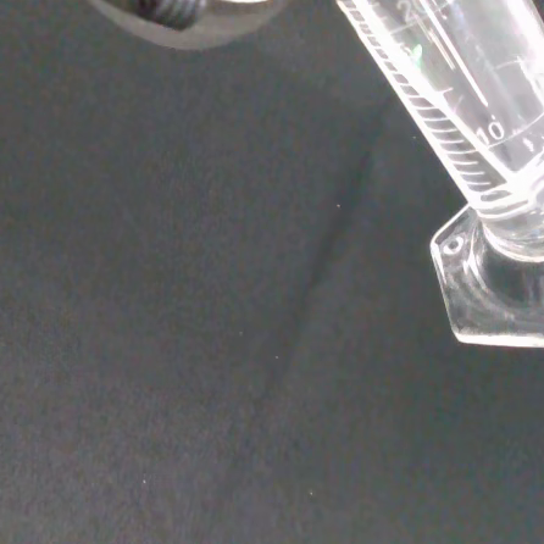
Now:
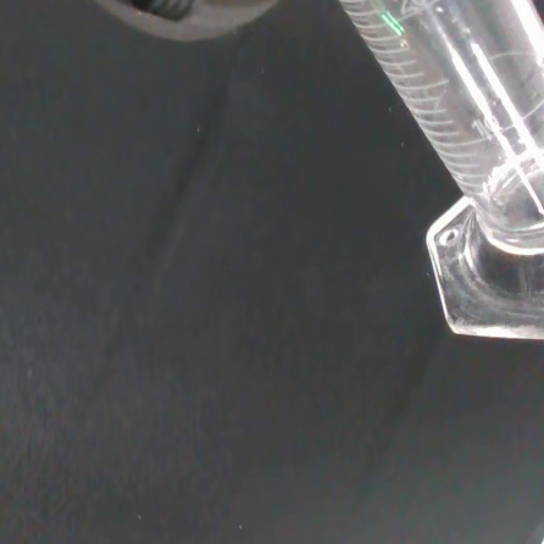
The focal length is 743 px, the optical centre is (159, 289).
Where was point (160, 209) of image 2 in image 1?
[293, 297]
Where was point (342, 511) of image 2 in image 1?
out of view
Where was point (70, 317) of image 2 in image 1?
[189, 420]
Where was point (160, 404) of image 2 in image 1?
[300, 528]
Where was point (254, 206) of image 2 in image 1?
[407, 294]
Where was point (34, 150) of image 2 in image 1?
[149, 233]
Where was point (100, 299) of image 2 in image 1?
[225, 399]
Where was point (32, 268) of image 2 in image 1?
[146, 363]
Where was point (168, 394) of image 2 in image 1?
[310, 517]
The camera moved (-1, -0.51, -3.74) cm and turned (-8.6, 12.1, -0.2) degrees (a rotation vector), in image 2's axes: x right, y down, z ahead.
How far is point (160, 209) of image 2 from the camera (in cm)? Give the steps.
Same point in image 1: (293, 297)
Lens distortion: small
Without the rotation = (293, 297) rotated by (8.6, -12.1, 0.2) degrees = (135, 185)
Disparity in x = 135 − 160 = -25 px
Pixels from centre = 135 − 159 = -24 px
Depth = (focal length × move right − pixels from centre × move ahead) / disparity = (743 × (-1) − (-24) × (-3.74)) / (-25) = (-743 − 89.76) / (-25) = -832.76 / (-25) = 33.3 cm
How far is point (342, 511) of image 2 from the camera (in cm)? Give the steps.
Same point in image 1: out of view, so can't triangulate
Estimated depth ≈ 46.1 cm
